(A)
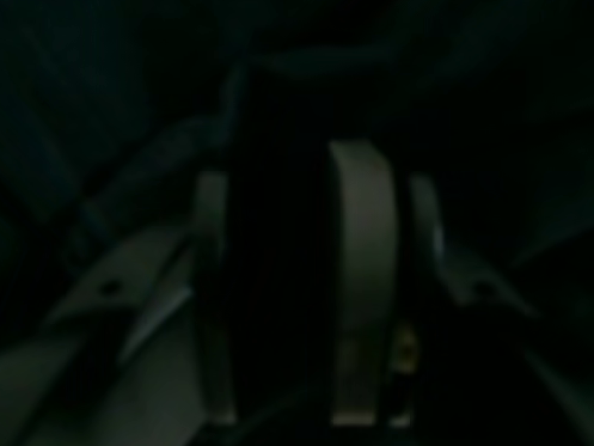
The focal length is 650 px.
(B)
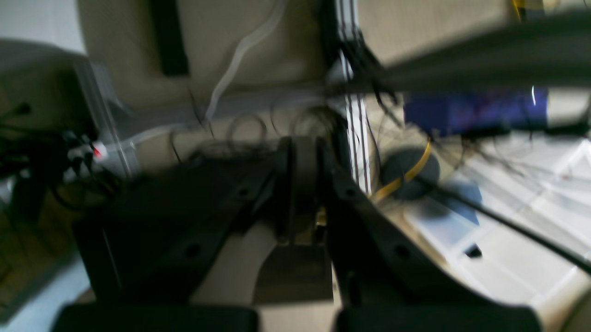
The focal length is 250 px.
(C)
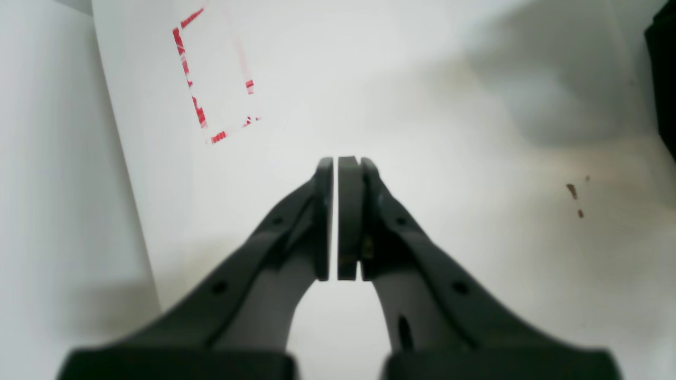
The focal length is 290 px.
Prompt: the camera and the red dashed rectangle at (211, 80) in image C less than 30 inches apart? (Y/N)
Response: Y

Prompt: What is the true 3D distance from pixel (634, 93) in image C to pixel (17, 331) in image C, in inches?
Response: 26.9 inches

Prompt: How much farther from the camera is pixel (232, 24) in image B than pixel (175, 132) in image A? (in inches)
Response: 20.7 inches

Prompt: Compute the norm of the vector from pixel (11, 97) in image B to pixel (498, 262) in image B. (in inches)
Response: 60.1 inches

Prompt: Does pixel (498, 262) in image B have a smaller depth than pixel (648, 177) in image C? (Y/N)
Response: N

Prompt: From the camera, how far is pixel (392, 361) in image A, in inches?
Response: 3.8 inches

